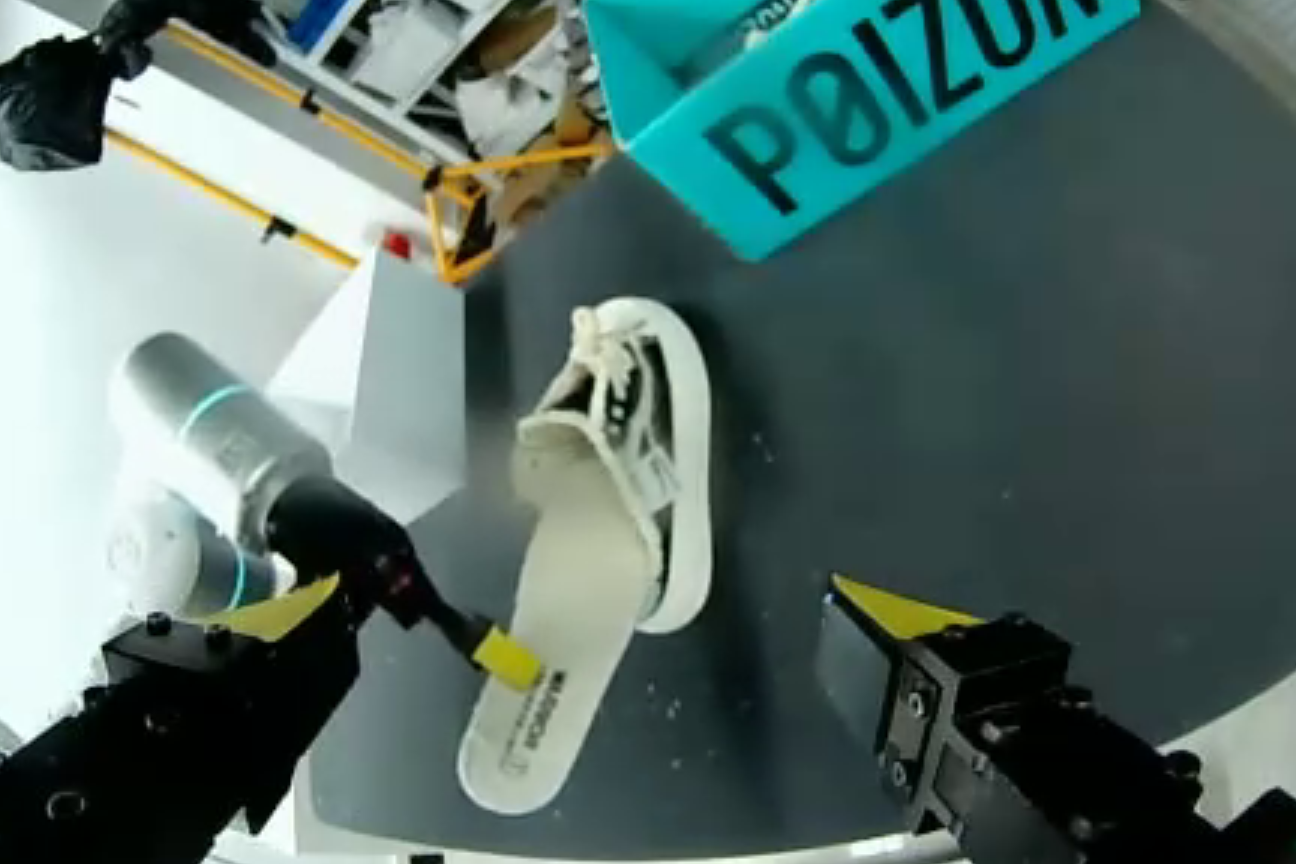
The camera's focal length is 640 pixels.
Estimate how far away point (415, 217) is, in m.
2.50
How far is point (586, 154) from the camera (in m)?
2.25
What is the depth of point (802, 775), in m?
0.30
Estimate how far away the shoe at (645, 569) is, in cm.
42.0
